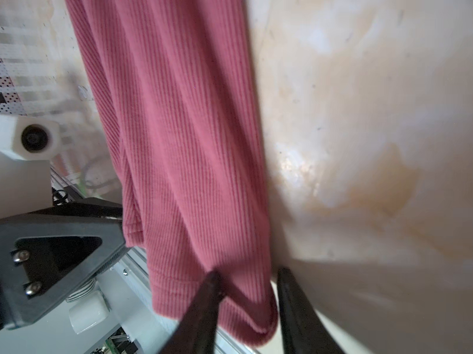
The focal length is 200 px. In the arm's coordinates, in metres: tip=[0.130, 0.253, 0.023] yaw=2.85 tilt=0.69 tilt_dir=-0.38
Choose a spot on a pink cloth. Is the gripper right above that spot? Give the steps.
Pink cloth: pixel (165, 53)
Going straight down, the gripper lands at: (246, 286)
Error right in the picture ≈ -0.036 m
Error up in the picture ≈ 0.093 m
Picture right, in the arm's axes = (cos(yaw), sin(yaw)) = (cos(2.85), sin(2.85)) = (-0.958, 0.287)
Picture up, in the arm's axes = (-sin(yaw), cos(yaw)) = (-0.287, -0.958)
Move = error right × picture right + error up × picture up = -0.036 × (-0.958, 0.287) + 0.093 × (-0.287, -0.958) = (0.008, -0.099) m
Goal = tip + move = (0.130, 0.253) + (0.008, -0.099) = (0.138, 0.154) m
Distance to move = √(0.008² + (-0.099)²) = 0.099 m
Lined up (within 0.02 m)? 0.099 ≥ 0.02, so no
